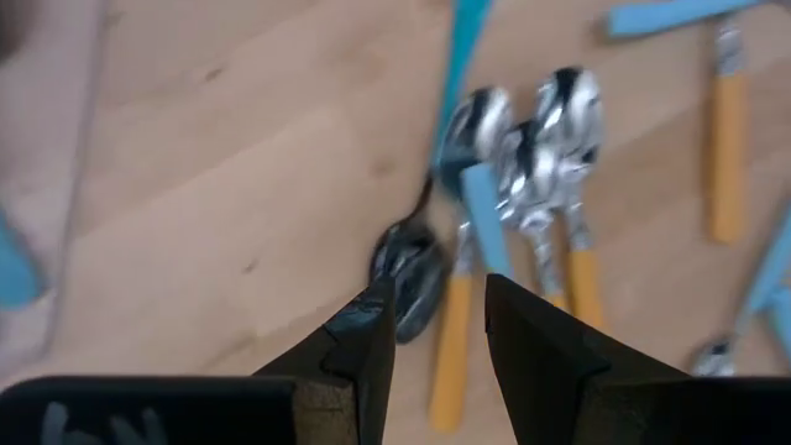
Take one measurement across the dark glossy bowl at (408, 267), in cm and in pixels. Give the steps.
Actual size ≈ 5.3 cm
Opposite edges: (390, 227), (431, 318)
Apparent size = sqrt((431 - 390)^2 + (318 - 227)^2) = 100 px
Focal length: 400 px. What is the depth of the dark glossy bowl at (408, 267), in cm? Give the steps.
Depth = focal length * actual size / apparent size = 400 * 5.3 / 100 = 21.2 cm
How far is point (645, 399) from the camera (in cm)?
4.5
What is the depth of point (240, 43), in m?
0.20
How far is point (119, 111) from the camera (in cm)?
20.0
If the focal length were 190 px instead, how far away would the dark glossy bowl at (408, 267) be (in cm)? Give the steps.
Depth = focal length * actual size / apparent size = 190 * 5.3 / 100 = 10.1 cm
